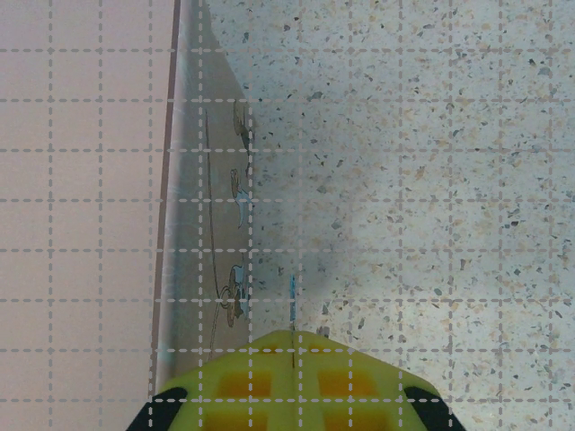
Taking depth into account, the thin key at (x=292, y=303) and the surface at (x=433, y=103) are 10.9 cm apart.
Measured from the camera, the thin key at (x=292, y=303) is 15.2 cm away.
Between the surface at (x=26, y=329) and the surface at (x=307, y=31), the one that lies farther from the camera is the surface at (x=307, y=31).
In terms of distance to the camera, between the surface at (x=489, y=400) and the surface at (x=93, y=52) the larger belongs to the surface at (x=489, y=400).
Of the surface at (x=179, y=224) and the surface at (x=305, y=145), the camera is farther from the surface at (x=305, y=145).
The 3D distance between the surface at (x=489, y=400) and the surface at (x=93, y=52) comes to 17.9 cm.
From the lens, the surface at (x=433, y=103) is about 15.7 cm away.
